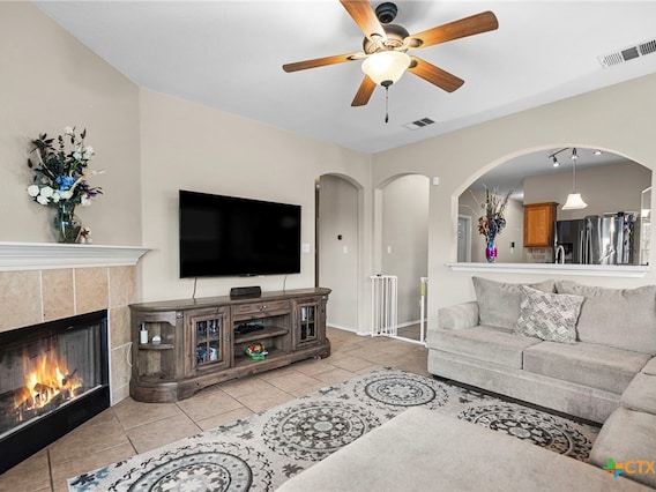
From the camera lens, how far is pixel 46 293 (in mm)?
2203

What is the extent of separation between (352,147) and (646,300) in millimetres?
3526

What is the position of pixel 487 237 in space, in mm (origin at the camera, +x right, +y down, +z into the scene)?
(1857, -99, 3945)

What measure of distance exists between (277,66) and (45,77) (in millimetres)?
1538

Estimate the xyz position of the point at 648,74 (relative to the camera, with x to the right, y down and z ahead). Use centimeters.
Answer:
(263, -140, 277)

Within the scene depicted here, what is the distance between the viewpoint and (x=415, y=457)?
1.16m

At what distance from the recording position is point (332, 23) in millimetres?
2158

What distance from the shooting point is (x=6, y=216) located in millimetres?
2006

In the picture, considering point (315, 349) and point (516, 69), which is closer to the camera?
point (516, 69)

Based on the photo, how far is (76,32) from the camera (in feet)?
7.65

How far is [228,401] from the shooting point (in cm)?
279

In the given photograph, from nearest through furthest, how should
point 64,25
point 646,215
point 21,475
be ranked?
point 21,475 < point 64,25 < point 646,215

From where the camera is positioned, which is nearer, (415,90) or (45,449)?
(45,449)

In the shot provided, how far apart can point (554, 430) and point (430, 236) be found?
242 cm

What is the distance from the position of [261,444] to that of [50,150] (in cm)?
232

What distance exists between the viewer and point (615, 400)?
88.1 inches

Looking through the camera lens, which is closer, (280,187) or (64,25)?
(64,25)

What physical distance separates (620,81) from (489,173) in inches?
125

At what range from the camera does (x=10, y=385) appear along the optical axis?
6.85 ft

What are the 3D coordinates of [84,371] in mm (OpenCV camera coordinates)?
(-1832, 946, 2608)

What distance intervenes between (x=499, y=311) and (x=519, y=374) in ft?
2.57

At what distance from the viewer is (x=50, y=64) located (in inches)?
89.0

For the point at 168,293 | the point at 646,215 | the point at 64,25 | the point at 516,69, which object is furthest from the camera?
the point at 646,215
